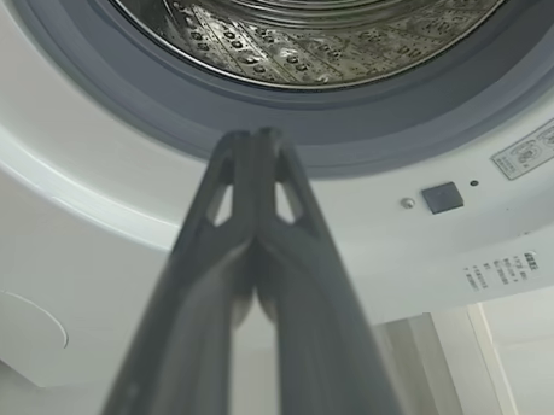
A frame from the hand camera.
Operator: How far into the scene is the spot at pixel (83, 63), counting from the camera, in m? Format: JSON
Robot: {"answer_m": 0.352}
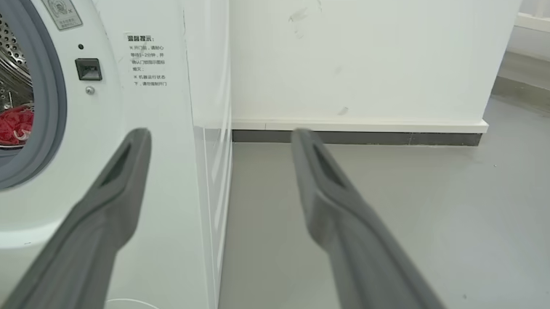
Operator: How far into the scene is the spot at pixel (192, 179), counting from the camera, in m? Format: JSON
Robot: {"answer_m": 0.373}
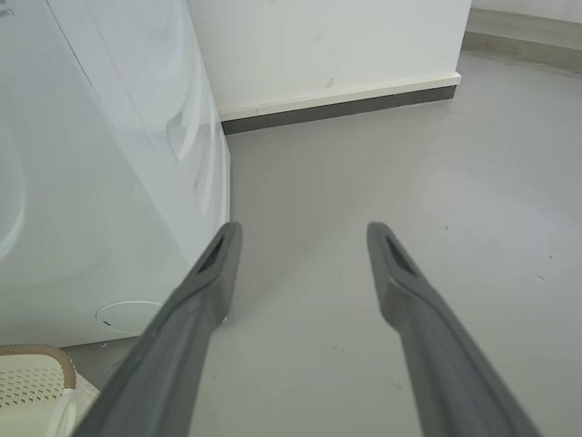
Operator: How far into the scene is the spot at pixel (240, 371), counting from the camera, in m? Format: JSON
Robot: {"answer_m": 0.499}
